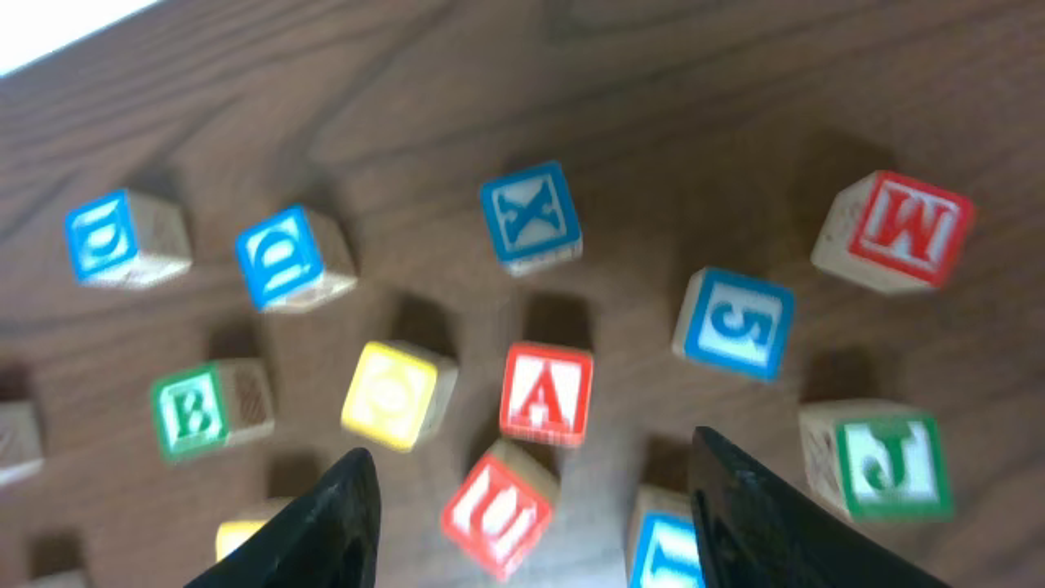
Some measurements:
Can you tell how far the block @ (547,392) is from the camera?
about 181 mm
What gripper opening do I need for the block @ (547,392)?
about 30 mm
